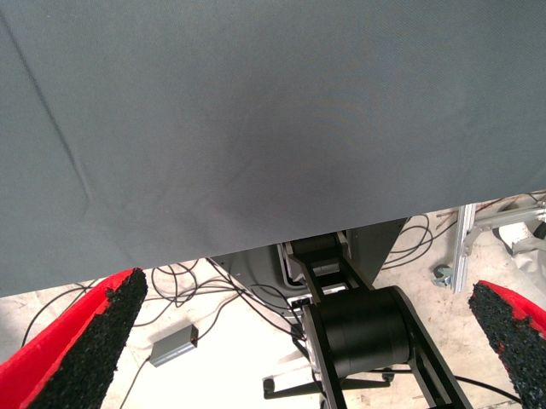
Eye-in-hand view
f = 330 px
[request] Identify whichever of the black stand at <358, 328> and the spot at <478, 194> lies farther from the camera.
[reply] The black stand at <358, 328> is further away.
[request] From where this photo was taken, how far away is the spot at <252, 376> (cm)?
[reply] Approximately 160.5 centimeters.
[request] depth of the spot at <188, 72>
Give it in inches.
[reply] I'd estimate 7.9 inches.
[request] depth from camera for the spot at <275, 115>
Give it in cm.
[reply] Somewhere near 22.0 centimeters.
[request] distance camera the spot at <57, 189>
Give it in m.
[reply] The spot at <57, 189> sits about 0.221 meters away.
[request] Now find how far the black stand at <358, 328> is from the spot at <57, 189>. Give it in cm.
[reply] I'd say 45.3 centimeters.
